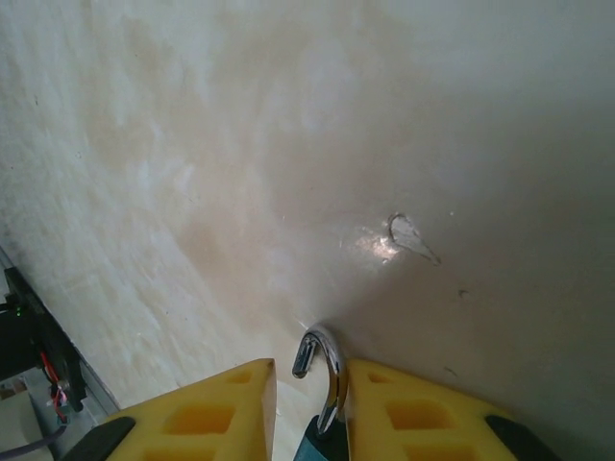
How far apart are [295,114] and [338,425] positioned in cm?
7.5

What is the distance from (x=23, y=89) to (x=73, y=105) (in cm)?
8.0

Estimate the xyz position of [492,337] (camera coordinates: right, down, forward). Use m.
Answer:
(0.032, 0.018, 0.066)

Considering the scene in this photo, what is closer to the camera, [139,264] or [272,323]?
[272,323]

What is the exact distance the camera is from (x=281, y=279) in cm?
10.1

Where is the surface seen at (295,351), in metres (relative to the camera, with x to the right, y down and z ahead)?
(-0.003, 0.033, 0.106)

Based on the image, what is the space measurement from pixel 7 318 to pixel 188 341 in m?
0.315

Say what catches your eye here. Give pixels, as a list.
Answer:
- padlock [326, 369]

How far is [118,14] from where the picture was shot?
124mm

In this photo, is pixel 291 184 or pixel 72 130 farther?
pixel 72 130

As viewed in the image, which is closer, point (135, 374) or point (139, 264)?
point (139, 264)

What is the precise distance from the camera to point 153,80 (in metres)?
0.120

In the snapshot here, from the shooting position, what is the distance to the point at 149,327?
0.180 metres

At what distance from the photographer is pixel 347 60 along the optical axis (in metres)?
0.071

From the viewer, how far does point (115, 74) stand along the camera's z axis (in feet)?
0.448

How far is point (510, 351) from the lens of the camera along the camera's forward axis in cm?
6.4

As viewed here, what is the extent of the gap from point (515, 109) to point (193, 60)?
0.275 feet

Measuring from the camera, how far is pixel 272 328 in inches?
4.34
